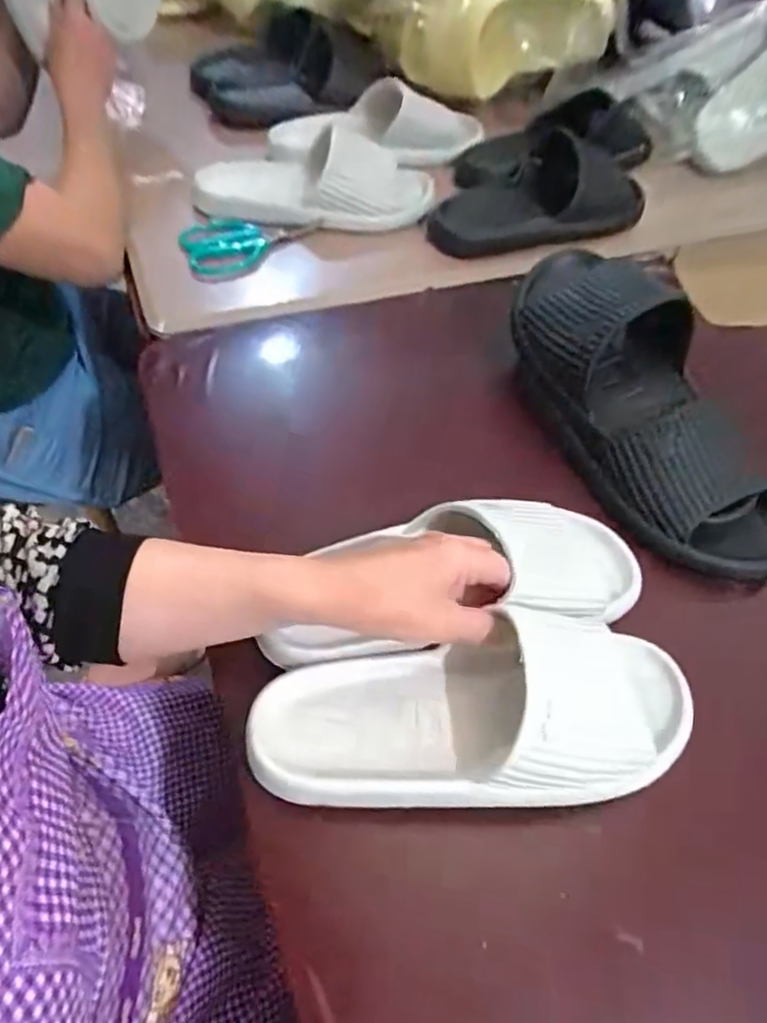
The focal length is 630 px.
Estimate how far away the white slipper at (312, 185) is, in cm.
69.4
